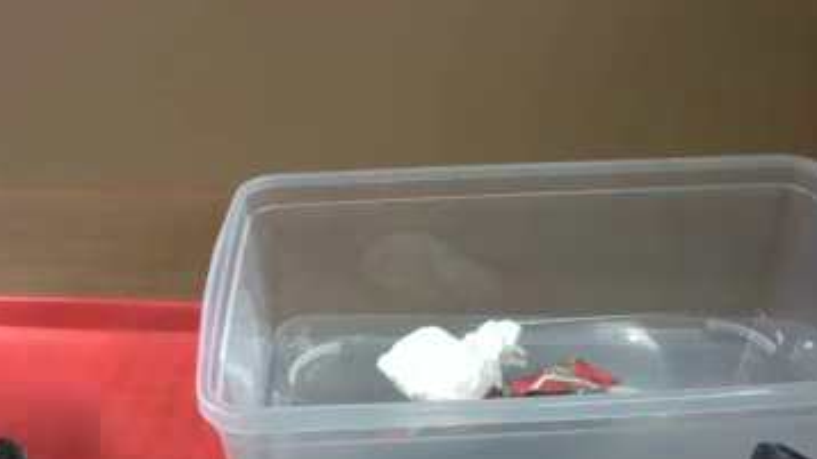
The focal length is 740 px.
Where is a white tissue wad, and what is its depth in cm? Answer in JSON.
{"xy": [446, 368], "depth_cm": 36.1}
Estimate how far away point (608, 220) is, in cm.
40.4
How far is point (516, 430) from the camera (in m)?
0.237
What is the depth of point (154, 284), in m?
0.496
